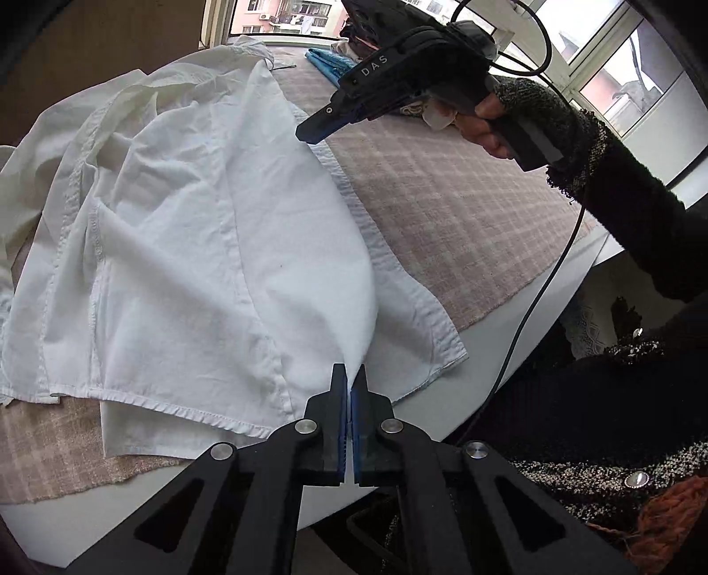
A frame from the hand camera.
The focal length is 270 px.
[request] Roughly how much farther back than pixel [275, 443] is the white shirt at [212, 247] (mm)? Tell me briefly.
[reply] Around 107 mm, I think.
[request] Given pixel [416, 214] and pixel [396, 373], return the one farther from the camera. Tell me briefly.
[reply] Pixel [416, 214] is the farther one.
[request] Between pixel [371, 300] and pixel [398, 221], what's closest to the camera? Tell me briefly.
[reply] It looks like pixel [371, 300] is nearer.
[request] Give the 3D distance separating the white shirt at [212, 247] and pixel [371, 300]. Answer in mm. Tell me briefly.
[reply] They're about 120 mm apart.
